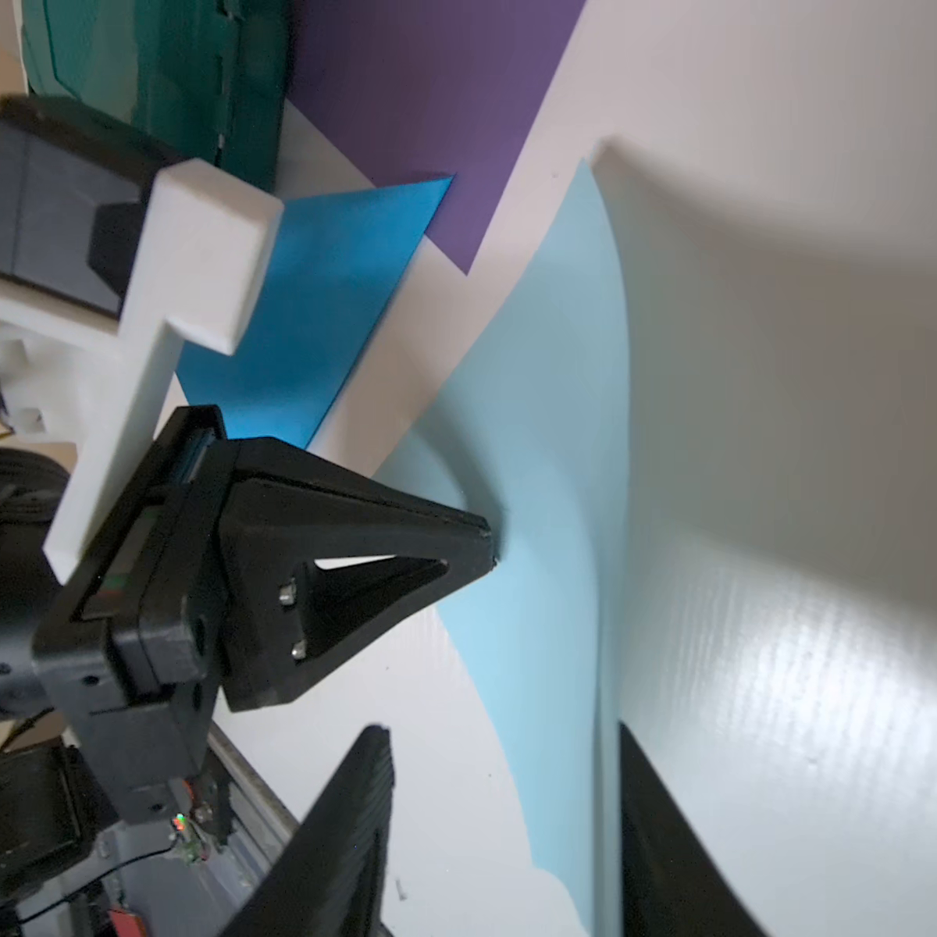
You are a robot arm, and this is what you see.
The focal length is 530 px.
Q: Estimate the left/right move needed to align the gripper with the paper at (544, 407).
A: 1.8 centimetres to the right
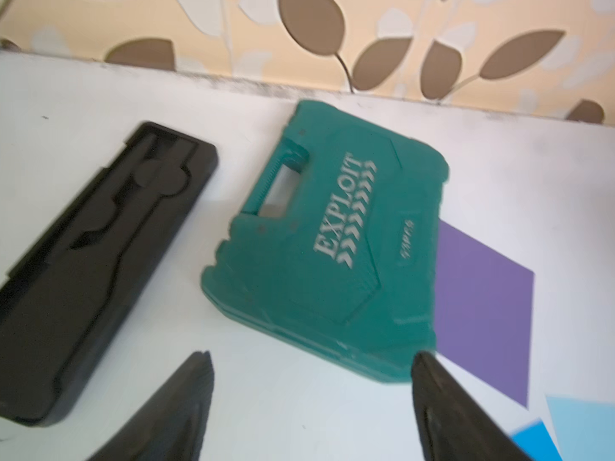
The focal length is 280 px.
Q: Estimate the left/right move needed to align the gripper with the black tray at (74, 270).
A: 18.5 centimetres to the left
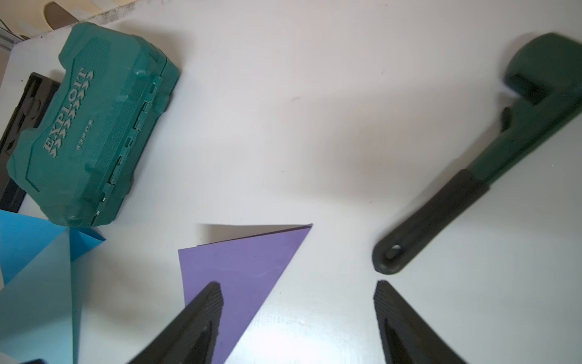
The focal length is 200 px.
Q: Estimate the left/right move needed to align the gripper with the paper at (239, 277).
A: 5.7 centimetres to the left
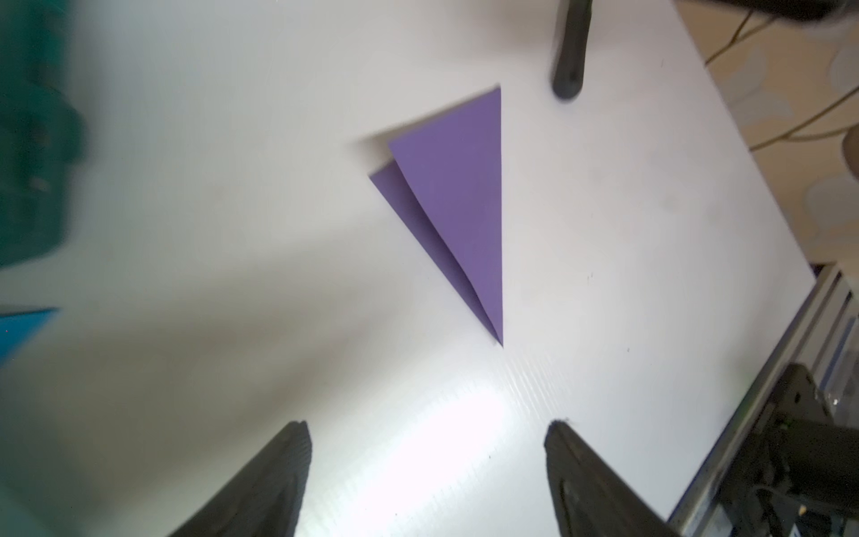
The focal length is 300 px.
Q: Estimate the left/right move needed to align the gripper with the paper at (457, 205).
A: 2.2 centimetres to the right
